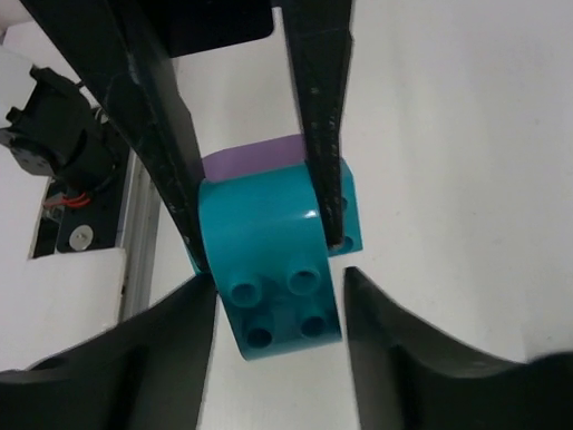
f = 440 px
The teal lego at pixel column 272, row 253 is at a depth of 0.121 meters.
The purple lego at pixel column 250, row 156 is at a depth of 0.156 meters.
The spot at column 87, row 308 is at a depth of 0.465 meters.
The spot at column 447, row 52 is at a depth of 0.482 meters.
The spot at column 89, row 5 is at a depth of 0.095 meters.
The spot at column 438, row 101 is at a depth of 0.460 meters.
